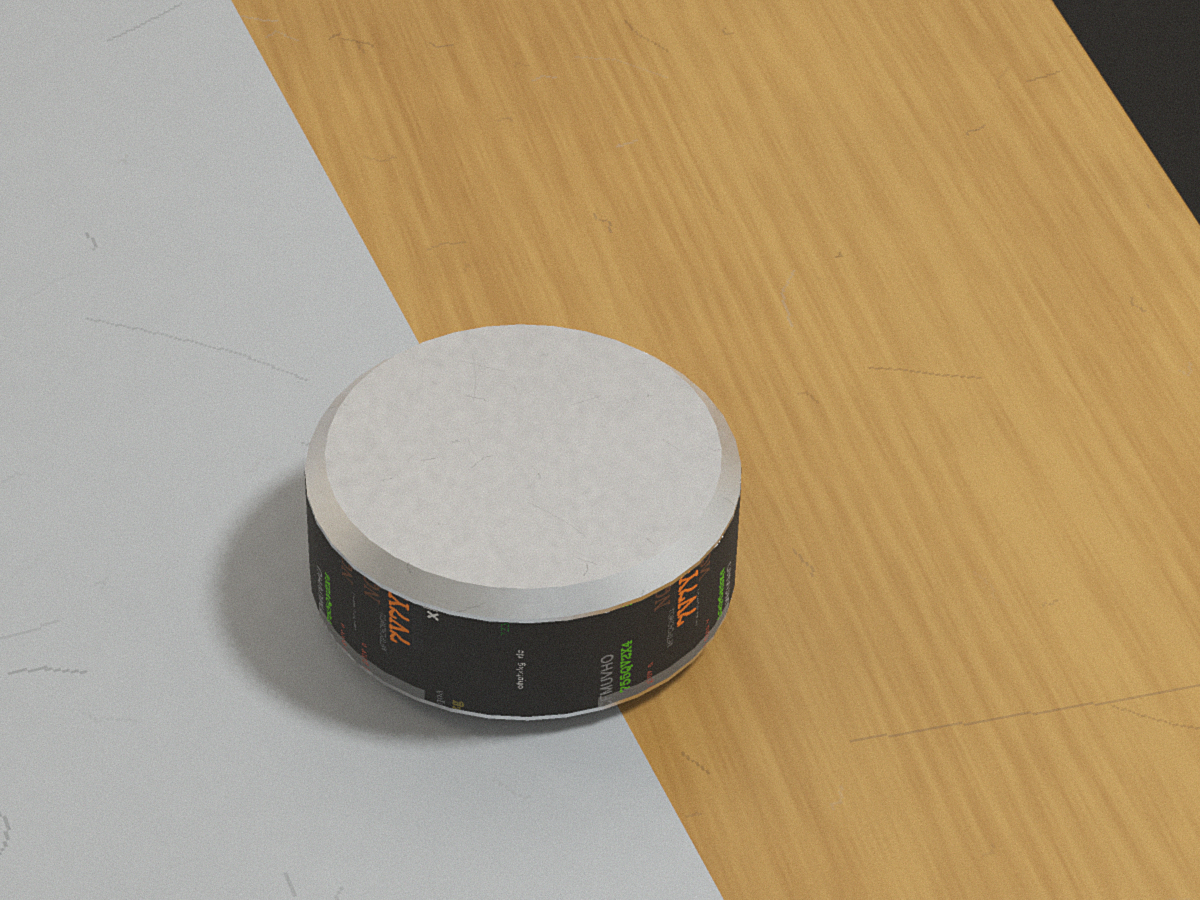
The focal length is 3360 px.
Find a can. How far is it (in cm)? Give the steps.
Pixel: (522, 521)
Edge pixels: (307, 522), (738, 522)
Size in pixels = 738 − 307 = 431 px
Real size ≈ 8.3 cm
Depth = focal length × real size / size in pixels = 3360 × 8.3 / 431 = 64.7 cm
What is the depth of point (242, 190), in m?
0.77
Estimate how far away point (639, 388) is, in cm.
66.6
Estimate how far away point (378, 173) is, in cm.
77.6
